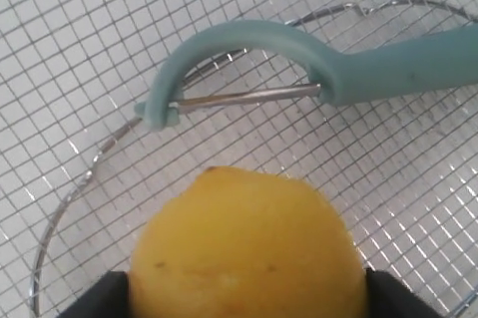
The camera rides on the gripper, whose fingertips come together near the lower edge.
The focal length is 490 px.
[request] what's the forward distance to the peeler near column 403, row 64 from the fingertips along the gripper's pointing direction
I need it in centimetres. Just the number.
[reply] 7.2
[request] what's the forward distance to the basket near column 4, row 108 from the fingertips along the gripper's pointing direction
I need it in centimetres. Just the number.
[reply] 4.1
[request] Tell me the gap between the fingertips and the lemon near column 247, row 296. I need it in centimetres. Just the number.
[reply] 2.5
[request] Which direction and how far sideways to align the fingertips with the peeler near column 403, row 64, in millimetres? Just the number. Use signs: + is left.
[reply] -54
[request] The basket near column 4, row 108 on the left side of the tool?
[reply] yes
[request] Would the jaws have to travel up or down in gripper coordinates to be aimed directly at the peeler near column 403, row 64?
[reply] up
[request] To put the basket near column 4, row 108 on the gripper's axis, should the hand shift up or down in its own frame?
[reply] up
